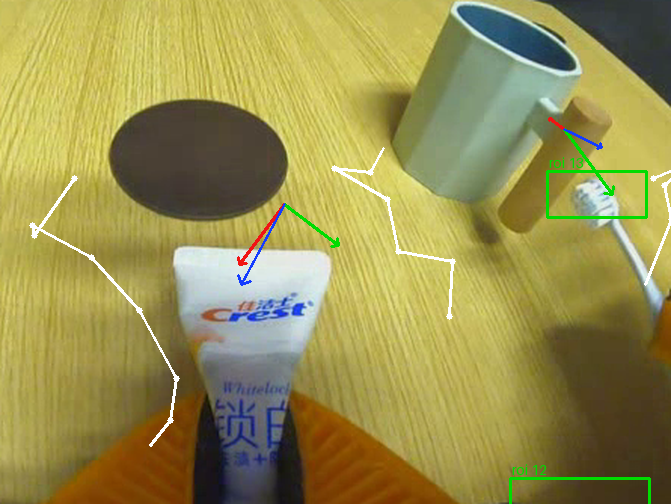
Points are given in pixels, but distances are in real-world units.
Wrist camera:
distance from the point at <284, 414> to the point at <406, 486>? Approx. 40 mm
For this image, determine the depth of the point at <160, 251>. Approx. 201 mm
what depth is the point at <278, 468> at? Approx. 105 mm
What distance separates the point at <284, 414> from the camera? Approx. 119 mm
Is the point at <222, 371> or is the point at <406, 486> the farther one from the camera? The point at <222, 371>
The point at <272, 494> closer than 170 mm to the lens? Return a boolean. True
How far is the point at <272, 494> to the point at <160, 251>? Approx. 136 mm
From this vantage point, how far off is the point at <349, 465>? Approx. 102 mm
